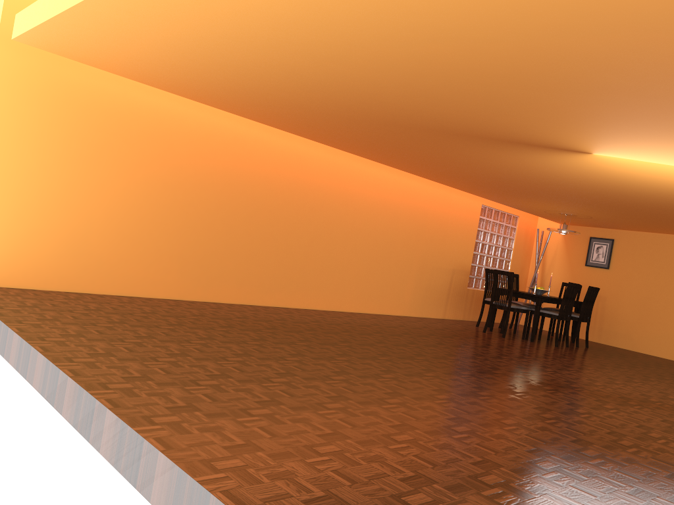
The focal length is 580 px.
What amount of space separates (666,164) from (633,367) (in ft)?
9.83

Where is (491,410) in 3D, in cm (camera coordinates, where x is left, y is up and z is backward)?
(-83, -85, -314)

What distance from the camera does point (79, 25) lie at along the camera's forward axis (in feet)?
10.9

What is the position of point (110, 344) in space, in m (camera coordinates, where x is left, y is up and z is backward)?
(1.22, -0.50, -3.13)

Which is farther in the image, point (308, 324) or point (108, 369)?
point (308, 324)

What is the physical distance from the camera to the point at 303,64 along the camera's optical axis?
3.31 m

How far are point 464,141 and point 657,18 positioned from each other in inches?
98.8

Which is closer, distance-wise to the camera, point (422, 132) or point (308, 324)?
point (422, 132)

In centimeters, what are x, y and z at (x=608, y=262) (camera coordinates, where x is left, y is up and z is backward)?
(-405, -15, -871)

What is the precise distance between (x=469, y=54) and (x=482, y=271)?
20.8 ft

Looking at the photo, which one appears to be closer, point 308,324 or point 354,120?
point 354,120

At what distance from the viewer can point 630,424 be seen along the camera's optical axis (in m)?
3.40

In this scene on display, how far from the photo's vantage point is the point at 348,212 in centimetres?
671

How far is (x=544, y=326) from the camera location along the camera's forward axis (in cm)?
933

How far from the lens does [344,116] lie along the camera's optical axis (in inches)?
174

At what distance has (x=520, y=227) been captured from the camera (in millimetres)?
9286

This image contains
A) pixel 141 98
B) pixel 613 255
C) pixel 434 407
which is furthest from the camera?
pixel 613 255

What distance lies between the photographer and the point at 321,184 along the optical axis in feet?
20.9

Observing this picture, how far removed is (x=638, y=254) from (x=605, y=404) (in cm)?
530

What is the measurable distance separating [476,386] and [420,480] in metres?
1.90

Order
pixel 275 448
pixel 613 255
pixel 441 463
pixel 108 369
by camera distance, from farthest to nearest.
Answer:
1. pixel 613 255
2. pixel 108 369
3. pixel 441 463
4. pixel 275 448

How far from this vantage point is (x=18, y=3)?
4.23 metres

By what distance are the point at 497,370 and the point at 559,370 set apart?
919mm
